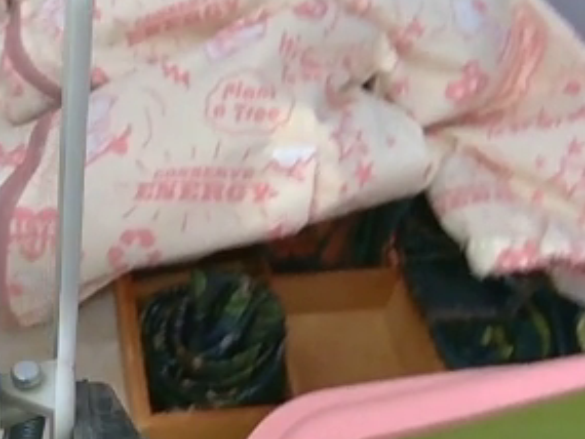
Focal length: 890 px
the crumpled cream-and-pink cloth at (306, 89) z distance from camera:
49.6 centimetres
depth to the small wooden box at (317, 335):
58.1 centimetres
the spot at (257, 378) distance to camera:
49.5 centimetres
